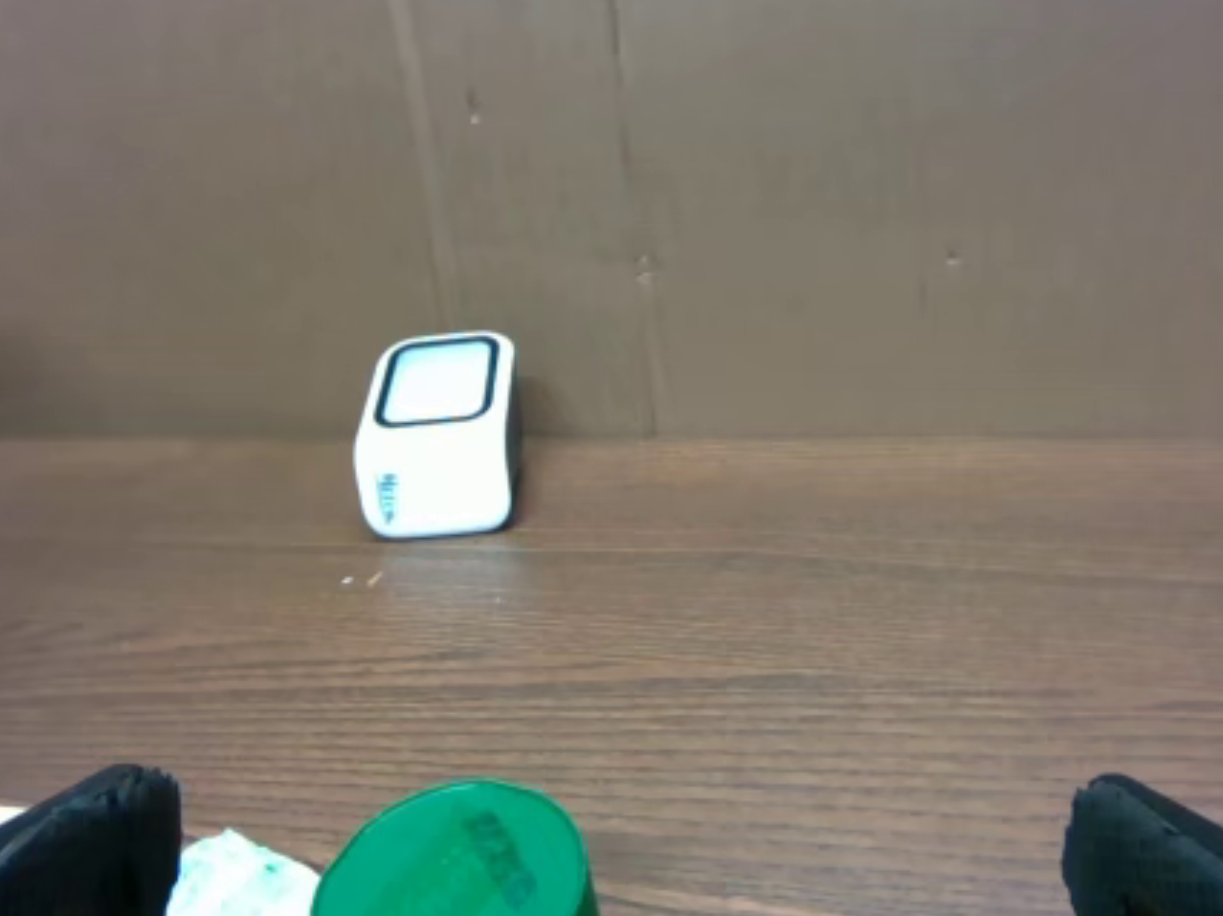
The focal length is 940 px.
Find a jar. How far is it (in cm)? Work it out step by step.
Pixel: (452, 914)
Edges: (317, 888), (592, 888)
Size in the image = 592 - 317 = 275 px
Actual size ≈ 6.6 cm
Distance = focal length · actual size / size in the image = 940 · 6.6 / 275 = 22.6 cm
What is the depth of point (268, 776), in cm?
38.0
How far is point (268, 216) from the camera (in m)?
0.669
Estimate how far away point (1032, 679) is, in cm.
38.2
